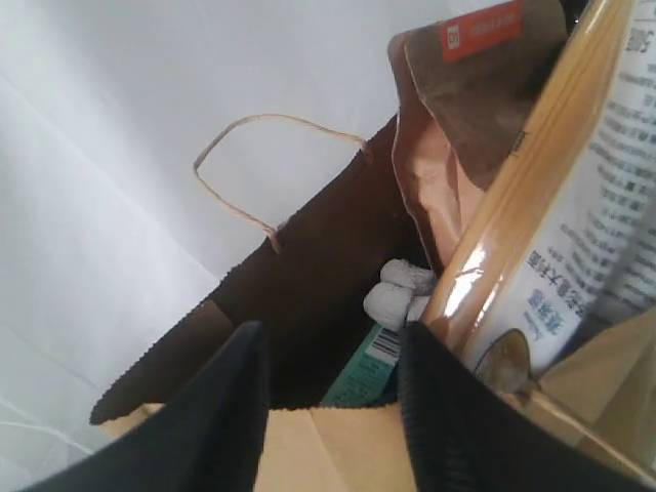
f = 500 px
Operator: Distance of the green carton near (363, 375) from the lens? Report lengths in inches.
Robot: about 10.9 inches
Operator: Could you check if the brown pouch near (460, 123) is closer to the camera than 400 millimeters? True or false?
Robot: true
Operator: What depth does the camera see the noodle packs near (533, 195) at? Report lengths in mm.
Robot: about 170 millimeters
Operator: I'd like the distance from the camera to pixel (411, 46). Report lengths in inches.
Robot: about 7.5 inches
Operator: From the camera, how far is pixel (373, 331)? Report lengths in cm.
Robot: about 29.3 centimeters
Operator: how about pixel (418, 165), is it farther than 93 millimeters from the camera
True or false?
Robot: true
